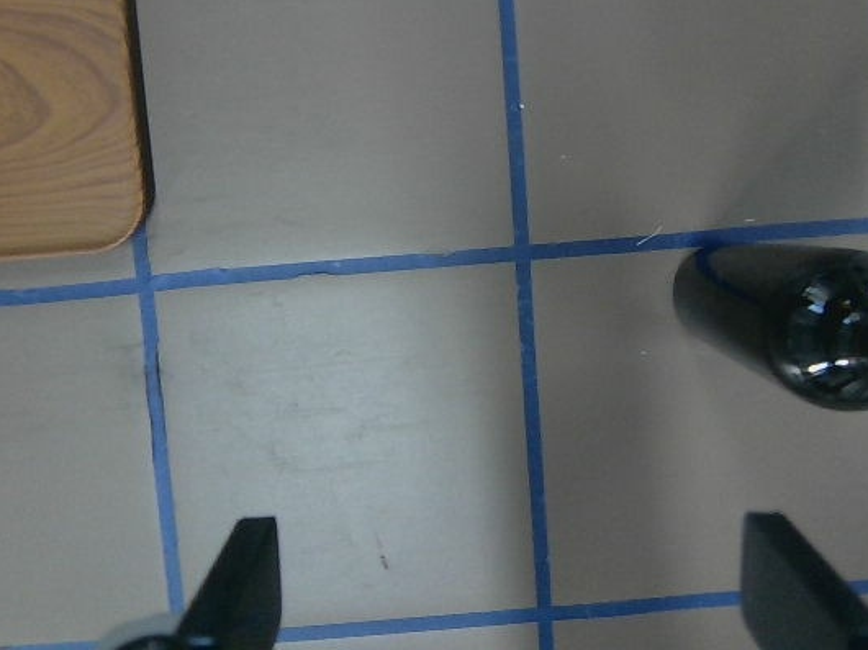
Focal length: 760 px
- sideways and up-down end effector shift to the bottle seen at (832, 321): 15.0 centimetres to the right, then 1.5 centimetres up
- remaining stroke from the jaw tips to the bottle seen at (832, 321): 16.0 centimetres
